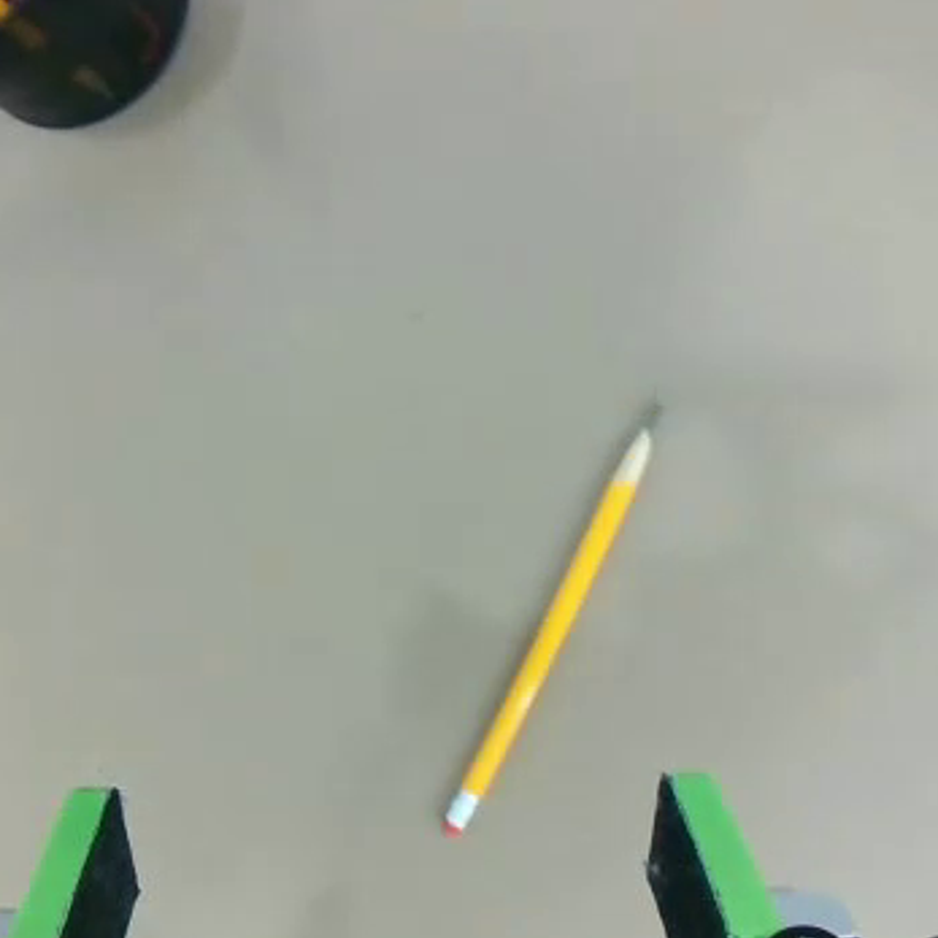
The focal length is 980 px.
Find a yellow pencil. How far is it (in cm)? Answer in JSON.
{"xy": [612, 509], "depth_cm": 30.1}
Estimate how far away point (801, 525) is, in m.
0.30
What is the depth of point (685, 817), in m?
0.12
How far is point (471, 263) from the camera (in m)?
0.30
